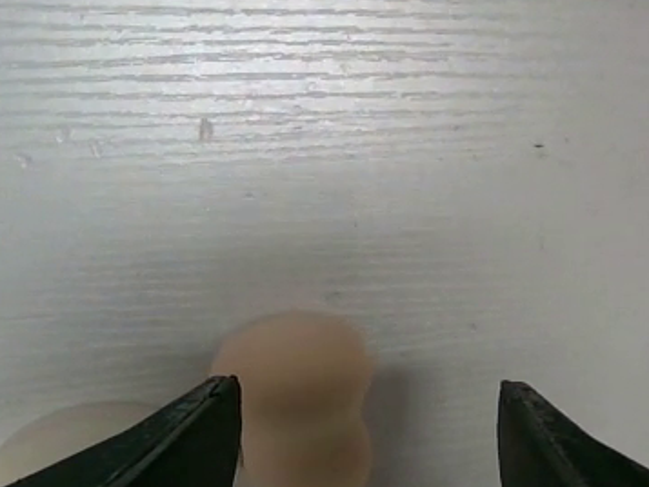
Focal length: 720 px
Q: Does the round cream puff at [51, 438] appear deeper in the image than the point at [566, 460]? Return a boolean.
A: True
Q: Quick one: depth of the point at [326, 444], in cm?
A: Approx. 16.9 cm
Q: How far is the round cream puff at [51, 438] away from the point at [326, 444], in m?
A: Approx. 0.070 m
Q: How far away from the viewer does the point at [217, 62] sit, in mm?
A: Approx. 188 mm
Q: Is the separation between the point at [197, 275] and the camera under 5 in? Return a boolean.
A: False
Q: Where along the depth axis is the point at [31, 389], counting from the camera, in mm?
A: Approx. 192 mm
